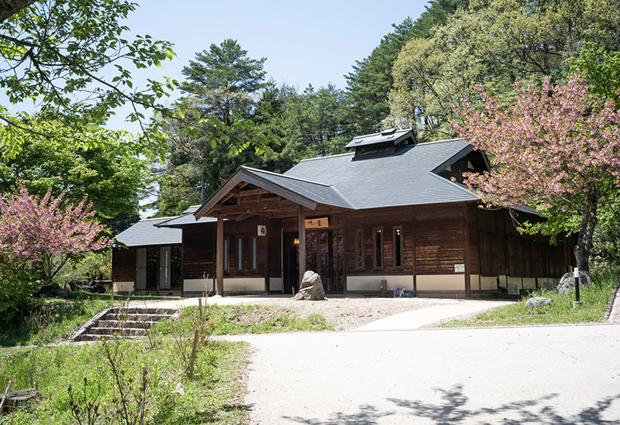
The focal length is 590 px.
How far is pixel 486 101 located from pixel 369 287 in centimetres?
781

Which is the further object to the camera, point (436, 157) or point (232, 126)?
point (436, 157)

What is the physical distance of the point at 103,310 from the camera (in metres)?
17.5

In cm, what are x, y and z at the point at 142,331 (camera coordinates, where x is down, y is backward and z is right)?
(313, -1558, -438)

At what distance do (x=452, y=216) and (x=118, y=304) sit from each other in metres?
11.3

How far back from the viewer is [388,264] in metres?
21.7

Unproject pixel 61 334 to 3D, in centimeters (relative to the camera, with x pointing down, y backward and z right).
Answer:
(332, -1620, -677)

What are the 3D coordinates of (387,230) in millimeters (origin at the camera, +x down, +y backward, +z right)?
(653, -21766, 2823)

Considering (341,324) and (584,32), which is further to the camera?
(584,32)

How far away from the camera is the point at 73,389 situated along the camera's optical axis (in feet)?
25.3

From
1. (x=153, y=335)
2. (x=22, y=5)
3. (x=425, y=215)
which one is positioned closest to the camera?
(x=22, y=5)

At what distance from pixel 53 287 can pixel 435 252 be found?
538 inches

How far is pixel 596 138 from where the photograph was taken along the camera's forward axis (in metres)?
16.1

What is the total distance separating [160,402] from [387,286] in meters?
15.5

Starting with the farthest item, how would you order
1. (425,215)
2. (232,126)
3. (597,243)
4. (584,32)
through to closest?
1. (584,32)
2. (597,243)
3. (425,215)
4. (232,126)

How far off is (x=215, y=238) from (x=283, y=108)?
92.5 feet

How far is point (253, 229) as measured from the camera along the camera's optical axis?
2503cm

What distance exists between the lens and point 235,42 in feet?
174

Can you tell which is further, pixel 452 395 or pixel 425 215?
pixel 425 215

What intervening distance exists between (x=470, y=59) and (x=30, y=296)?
94.0 ft

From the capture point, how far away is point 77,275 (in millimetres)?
38219

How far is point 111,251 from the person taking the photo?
125 feet

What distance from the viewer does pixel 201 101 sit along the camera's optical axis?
49.7 m
